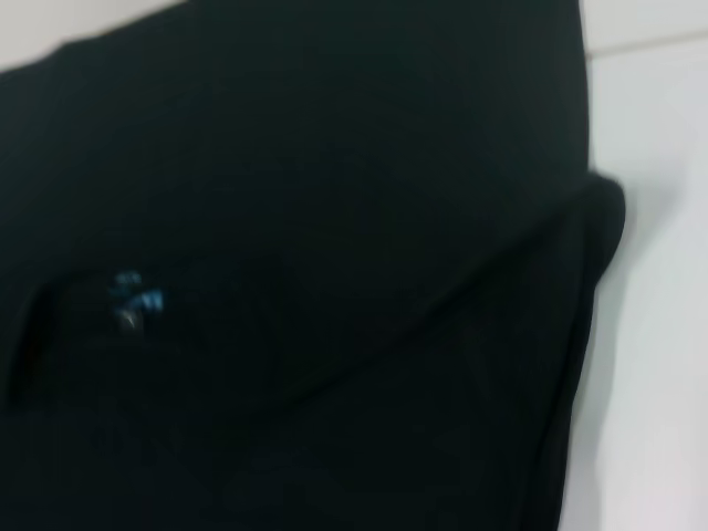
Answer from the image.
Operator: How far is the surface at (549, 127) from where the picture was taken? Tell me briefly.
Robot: From the viewpoint of this photo, the surface at (549, 127) is 32.8 centimetres away.
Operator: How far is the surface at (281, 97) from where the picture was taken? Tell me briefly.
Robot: From the viewpoint of this photo, the surface at (281, 97) is 42.7 centimetres away.
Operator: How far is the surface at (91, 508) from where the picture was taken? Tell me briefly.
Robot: From the viewpoint of this photo, the surface at (91, 508) is 35.7 centimetres away.
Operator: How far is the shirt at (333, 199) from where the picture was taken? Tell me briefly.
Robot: From the viewpoint of this photo, the shirt at (333, 199) is 37.1 centimetres away.
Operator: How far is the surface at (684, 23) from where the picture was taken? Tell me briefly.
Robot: From the viewpoint of this photo, the surface at (684, 23) is 31.8 centimetres away.
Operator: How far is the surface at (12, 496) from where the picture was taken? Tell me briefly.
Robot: From the viewpoint of this photo, the surface at (12, 496) is 38.7 centimetres away.
